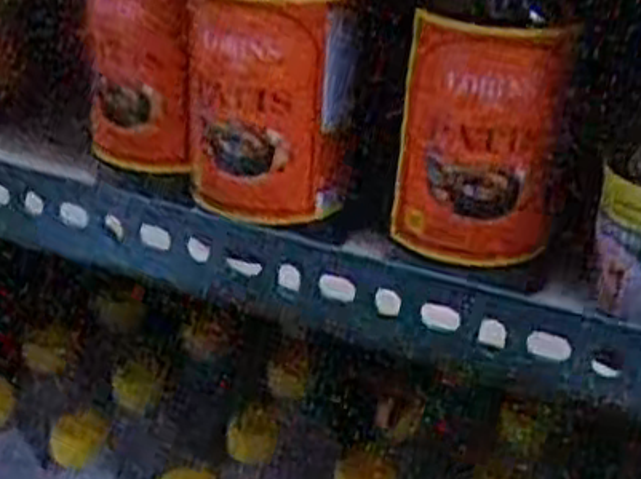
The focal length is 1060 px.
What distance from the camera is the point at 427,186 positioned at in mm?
364

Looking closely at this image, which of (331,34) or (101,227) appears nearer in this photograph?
(331,34)

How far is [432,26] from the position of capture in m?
0.339

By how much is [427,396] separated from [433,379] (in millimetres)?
14

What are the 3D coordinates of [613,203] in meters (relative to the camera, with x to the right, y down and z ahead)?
(0.090, -0.011, 0.329)

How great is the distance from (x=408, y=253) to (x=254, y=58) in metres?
0.086

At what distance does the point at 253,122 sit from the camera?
377 millimetres

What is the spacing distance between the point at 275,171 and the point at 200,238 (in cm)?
3.9

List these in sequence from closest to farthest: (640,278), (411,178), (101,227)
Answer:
1. (640,278)
2. (411,178)
3. (101,227)

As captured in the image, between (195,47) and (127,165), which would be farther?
(127,165)

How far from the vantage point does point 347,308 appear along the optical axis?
1.250ft

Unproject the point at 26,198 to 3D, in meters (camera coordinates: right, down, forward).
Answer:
(-0.116, -0.016, 0.418)

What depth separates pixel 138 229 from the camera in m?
0.401

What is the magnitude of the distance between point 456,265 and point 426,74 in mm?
68

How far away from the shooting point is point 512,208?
14.18 inches

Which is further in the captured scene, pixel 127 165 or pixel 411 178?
pixel 127 165

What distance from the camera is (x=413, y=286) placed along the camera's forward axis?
14.26 inches

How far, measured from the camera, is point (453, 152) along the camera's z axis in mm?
353

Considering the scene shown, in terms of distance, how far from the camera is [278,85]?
1.197 ft

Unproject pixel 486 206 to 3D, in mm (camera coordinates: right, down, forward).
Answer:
(56, -11, 362)

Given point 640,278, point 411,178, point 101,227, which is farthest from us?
point 101,227

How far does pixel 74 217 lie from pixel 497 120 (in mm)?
170

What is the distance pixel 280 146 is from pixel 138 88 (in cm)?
7.0
